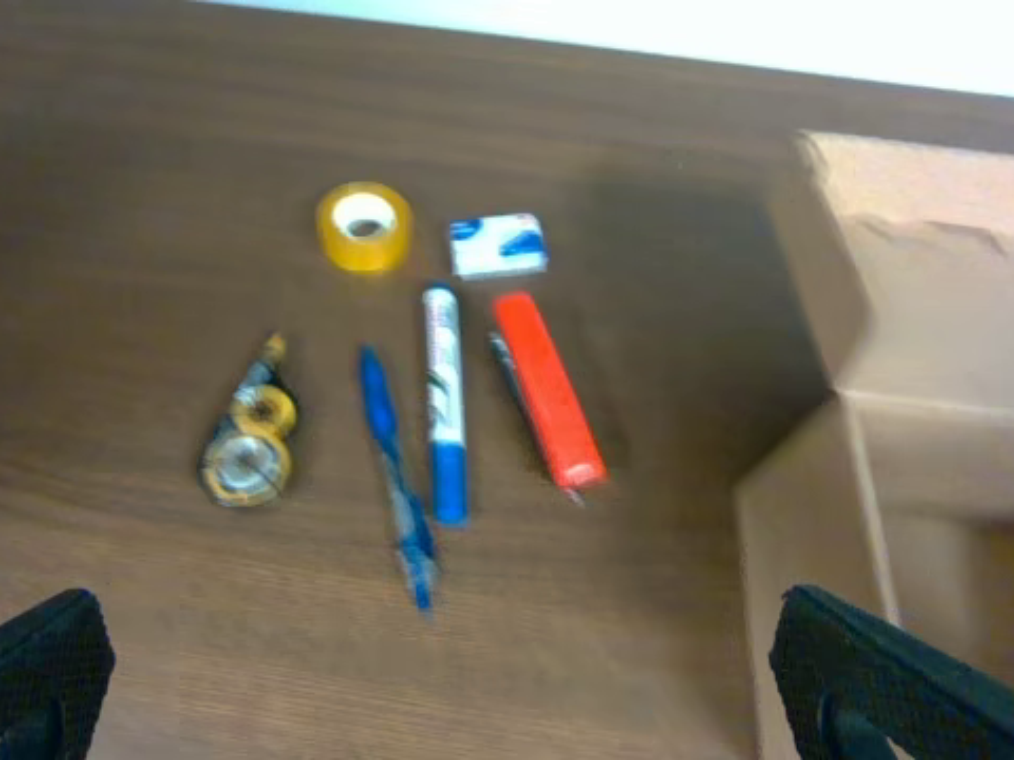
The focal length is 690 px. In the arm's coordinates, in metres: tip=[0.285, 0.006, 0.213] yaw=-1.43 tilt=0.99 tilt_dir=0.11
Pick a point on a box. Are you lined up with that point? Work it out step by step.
Box: pixel (936, 499)
Where the gripper would land, going straight down: (426, 734)
Gap right in the image: about 0.245 m
Gap up in the image: about 0.101 m
Image right, in the arm's axes = (cos(yaw), sin(yaw)) = (cos(-1.43), sin(-1.43)) = (0.140, -0.990)
Image up, in the arm's axes = (-sin(yaw), cos(yaw)) = (0.990, 0.140)
Move = gap right * image right + gap up * image up = 0.245 * (0.140, -0.990) + 0.101 * (0.990, 0.140) = (0.134, -0.228) m
Target = tip + move = (0.285, 0.006) + (0.134, -0.228) = (0.419, -0.222) m
Distance to move = sqrt(0.134^2 + (-0.228)^2) = 0.264 m
Lined up (within 0.02 m)? 0.264 >= 0.02, so no
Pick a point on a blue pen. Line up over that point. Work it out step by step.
Blue pen: pixel (415, 549)
Where the gripper would land, going straight down: (426, 734)
Gap right in the image: about -0.007 m
Gap up in the image: about 0.077 m
Image right, in the arm's axes = (cos(yaw), sin(yaw)) = (cos(-1.43), sin(-1.43)) = (0.140, -0.990)
Image up, in the arm's axes = (-sin(yaw), cos(yaw)) = (0.990, 0.140)
Move = gap right * image right + gap up * image up = -0.007 * (0.140, -0.990) + 0.077 * (0.990, 0.140) = (0.075, 0.018) m
Target = tip + move = (0.285, 0.006) + (0.075, 0.018) = (0.360, 0.024) m
Distance to move = sqrt(0.075^2 + 0.018^2) = 0.077 m
Lined up to begin with (within 0.02 m)? 0.077 >= 0.02, so no
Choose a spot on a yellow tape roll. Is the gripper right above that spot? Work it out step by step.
Yellow tape roll: pixel (362, 210)
Where the gripper would land, going straight down: (426, 734)
Gap right in the image: about -0.045 m
Gap up in the image: about 0.279 m
Image right, in the arm's axes = (cos(yaw), sin(yaw)) = (cos(-1.43), sin(-1.43)) = (0.140, -0.990)
Image up, in the arm's axes = (-sin(yaw), cos(yaw)) = (0.990, 0.140)
Move = gap right * image right + gap up * image up = -0.045 * (0.140, -0.990) + 0.279 * (0.990, 0.140) = (0.270, 0.084) m
Target = tip + move = (0.285, 0.006) + (0.270, 0.084) = (0.555, 0.090) m
Distance to move = sqrt(0.270^2 + 0.084^2) = 0.283 m
Lined up (within 0.02 m)? 0.283 >= 0.02, so no
